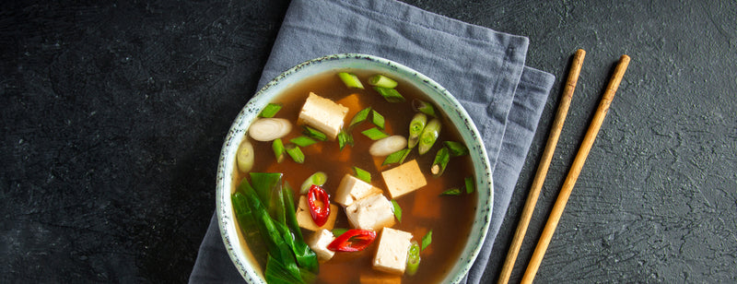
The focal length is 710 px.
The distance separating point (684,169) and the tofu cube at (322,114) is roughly 24 centimetres.
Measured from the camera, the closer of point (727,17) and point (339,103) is point (339,103).
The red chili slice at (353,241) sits 38 centimetres from the camera.
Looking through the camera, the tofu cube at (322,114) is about 38 centimetres away.
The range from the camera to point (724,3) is 46 centimetres.
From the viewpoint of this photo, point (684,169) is 45 centimetres away.
